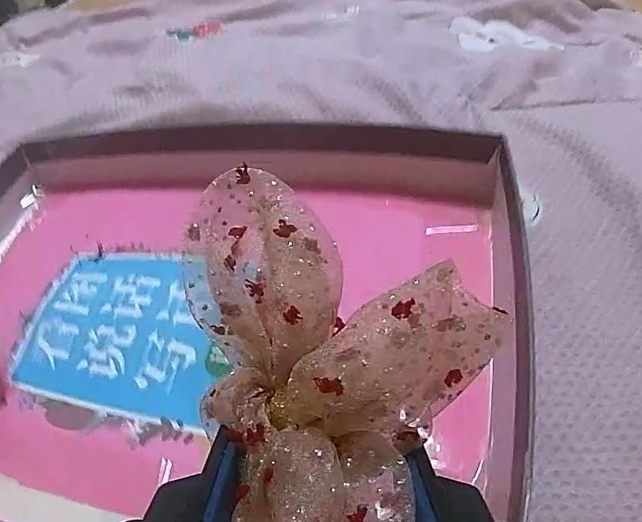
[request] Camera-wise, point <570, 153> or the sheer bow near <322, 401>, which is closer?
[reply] the sheer bow near <322, 401>
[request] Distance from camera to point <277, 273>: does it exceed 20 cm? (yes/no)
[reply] no
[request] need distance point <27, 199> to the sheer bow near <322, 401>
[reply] about 29.4 cm
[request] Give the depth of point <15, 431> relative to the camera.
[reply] about 18.3 cm
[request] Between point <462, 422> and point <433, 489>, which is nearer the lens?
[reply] point <433, 489>
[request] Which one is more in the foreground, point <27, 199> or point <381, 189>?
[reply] point <381, 189>
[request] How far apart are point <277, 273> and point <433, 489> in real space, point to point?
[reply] about 5.9 cm
